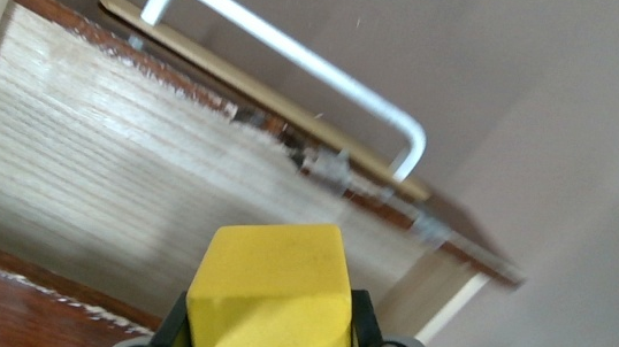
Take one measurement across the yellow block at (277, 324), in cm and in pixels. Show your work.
Physical size ≈ 4.7 cm
Edges: (190, 324), (350, 324)
Apparent size = 350 − 190 = 160 px
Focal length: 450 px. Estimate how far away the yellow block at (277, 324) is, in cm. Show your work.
Depth = focal length × physical size ÷ apparent size = 450 × 4.7 ÷ 160 = 13.2 cm
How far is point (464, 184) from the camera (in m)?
0.436
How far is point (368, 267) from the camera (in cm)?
31.9
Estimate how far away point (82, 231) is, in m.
0.296
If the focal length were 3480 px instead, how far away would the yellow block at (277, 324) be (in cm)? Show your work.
Depth = focal length × physical size ÷ apparent size = 3480 × 4.7 ÷ 160 = 102.2 cm
